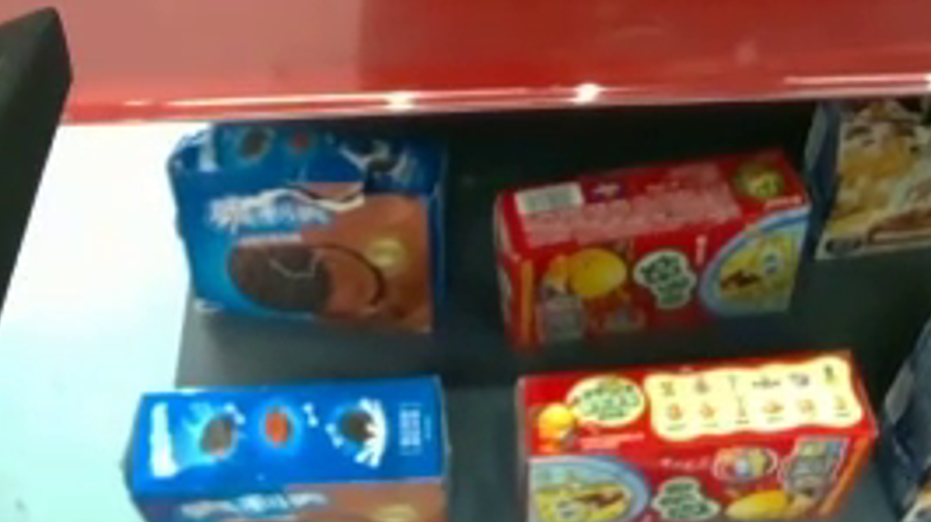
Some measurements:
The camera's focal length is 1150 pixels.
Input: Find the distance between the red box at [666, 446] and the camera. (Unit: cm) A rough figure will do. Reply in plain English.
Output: Looking through the camera, the red box at [666, 446] is about 46 centimetres away.
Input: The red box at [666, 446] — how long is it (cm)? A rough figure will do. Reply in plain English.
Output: A ruler laid along the red box at [666, 446] would read about 14 centimetres.
